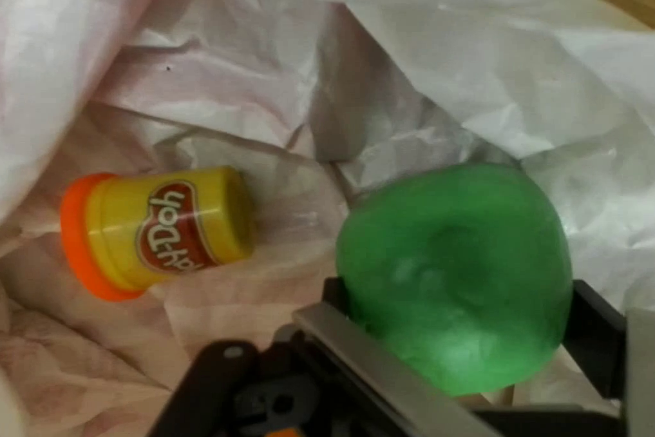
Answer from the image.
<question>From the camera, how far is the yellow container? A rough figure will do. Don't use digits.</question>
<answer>Seventeen centimetres.</answer>
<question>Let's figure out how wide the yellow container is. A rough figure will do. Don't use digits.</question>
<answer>Four centimetres.</answer>
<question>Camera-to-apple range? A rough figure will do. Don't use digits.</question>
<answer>Thirteen centimetres.</answer>
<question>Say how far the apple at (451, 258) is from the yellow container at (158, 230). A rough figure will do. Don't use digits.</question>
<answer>Eleven centimetres.</answer>
